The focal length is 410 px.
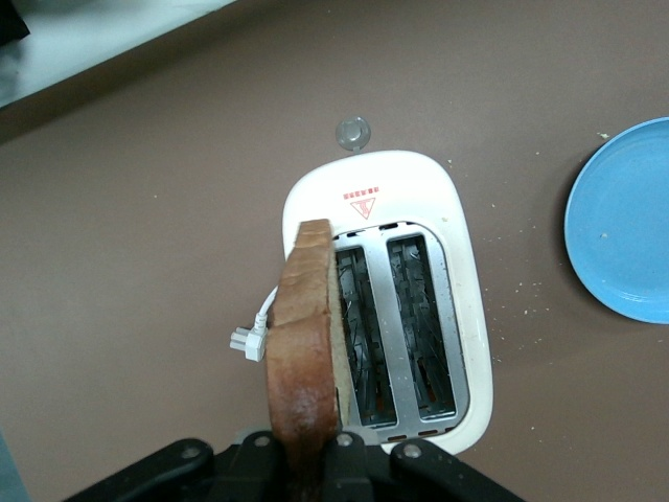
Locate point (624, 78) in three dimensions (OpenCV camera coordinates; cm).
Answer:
(28.5, -17.5, 39.9)

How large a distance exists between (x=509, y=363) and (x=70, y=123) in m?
0.548

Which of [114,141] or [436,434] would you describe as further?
[114,141]

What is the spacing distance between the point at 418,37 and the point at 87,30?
357mm

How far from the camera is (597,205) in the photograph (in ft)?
1.325

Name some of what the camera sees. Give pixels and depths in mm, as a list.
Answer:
- white plug [248, 341]: 422 mm

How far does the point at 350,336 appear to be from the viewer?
0.959ft

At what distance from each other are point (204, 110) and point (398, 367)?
336 mm

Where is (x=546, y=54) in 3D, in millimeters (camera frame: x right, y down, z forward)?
(209, -202, 403)

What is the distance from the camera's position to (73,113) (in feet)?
1.462

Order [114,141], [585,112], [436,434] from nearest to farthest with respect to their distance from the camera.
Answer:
[436,434]
[585,112]
[114,141]

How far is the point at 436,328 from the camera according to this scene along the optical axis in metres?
0.278

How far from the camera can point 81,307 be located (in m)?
0.463

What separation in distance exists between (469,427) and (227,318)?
280 millimetres

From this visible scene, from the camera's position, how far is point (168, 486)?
9.9cm

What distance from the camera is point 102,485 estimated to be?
0.097 metres

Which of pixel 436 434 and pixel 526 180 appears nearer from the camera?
pixel 436 434

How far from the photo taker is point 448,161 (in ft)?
1.375
